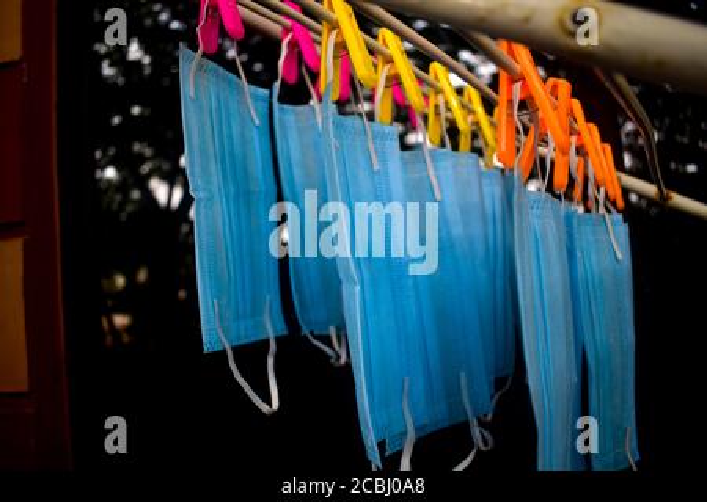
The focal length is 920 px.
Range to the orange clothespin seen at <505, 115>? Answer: 49.6 cm
